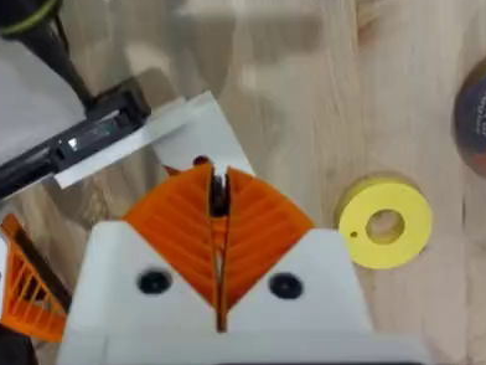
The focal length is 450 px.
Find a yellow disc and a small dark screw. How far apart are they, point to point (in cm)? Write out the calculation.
Yellow disc: pixel (378, 194), depth ≈ 41.5 cm
Small dark screw: pixel (284, 282), depth ≈ 13.3 cm
Difference in the image plane ≈ 13.5 cm
Depth difference = 41.5 - 13.3 = 28.2 cm
Total distance = √(difference in the image plane² + depth difference²) = √(13.5² + 28.2²) = 31.3 cm
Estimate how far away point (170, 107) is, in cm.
23.0
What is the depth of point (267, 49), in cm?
39.2
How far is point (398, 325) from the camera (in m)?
0.474
